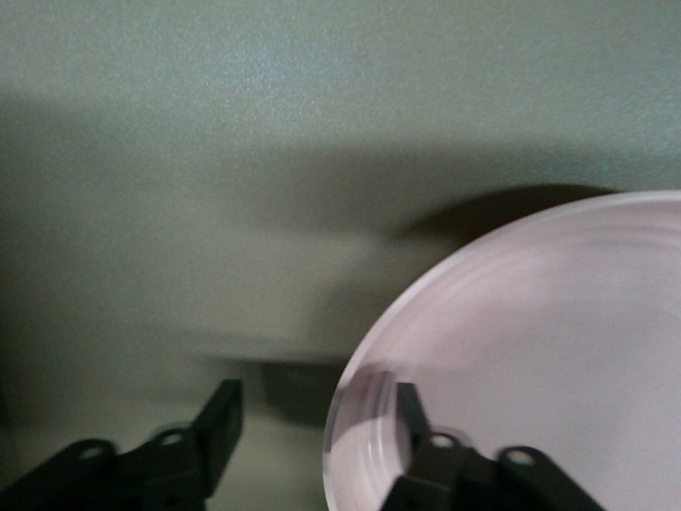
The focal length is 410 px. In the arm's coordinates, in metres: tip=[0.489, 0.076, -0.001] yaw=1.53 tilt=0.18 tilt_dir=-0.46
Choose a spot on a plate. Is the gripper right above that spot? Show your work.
Plate: at (537, 340)
Going straight down, the gripper lands at: (319, 408)
Gap right in the picture ≈ 0.083 m
Gap up in the picture ≈ 0.032 m
Picture right, in the arm's axes = (cos(yaw), sin(yaw)) = (cos(1.53), sin(1.53)) = (0.041, 0.999)
Picture up, in the arm's axes = (-sin(yaw), cos(yaw)) = (-0.999, 0.041)
Move = gap right · picture right + gap up · picture up = 0.083 · (0.041, 0.999) + 0.032 · (-0.999, 0.041) = (-0.029, 0.084) m
New position = tip + move = (0.489, 0.076) + (-0.029, 0.084) = (0.460, 0.160) m
Length of the move = √((-0.029)² + 0.084²) = 0.089 m
Lined up (within 0.02 m)? 0.089 ≥ 0.02, so no
